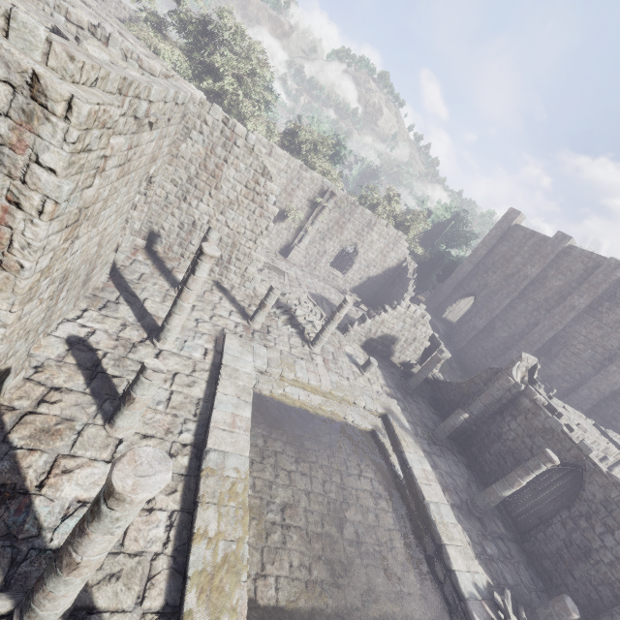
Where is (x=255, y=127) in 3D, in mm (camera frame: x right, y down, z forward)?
(-4083, -13622, 23125)

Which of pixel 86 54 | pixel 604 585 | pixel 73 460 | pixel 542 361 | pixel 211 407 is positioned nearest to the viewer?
pixel 86 54

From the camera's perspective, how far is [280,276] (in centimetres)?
2203

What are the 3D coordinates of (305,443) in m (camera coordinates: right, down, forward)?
(-0.16, 4.76, 11.08)

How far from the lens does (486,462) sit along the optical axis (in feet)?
51.4

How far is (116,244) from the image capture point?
11359 mm

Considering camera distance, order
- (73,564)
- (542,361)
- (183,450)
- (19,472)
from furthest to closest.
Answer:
(542,361) → (183,450) → (19,472) → (73,564)

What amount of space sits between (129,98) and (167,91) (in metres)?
3.10

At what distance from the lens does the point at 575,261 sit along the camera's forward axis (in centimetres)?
2459

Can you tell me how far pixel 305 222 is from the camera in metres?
24.9

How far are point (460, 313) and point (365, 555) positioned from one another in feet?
91.3

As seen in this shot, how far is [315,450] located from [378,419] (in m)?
5.06

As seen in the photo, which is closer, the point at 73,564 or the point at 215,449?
the point at 73,564

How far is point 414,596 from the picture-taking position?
8.86 metres

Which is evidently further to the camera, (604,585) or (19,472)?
(604,585)

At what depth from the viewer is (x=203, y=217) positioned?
14609 millimetres

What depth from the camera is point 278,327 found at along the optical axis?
16.0 m

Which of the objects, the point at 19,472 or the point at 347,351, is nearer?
the point at 19,472

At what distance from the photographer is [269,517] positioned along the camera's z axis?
820cm

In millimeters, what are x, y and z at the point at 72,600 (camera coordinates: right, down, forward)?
(-3335, 4069, 4348)

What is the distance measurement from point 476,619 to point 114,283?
15.7 metres

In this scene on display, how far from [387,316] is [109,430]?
1541 centimetres

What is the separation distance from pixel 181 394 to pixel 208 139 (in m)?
10.5
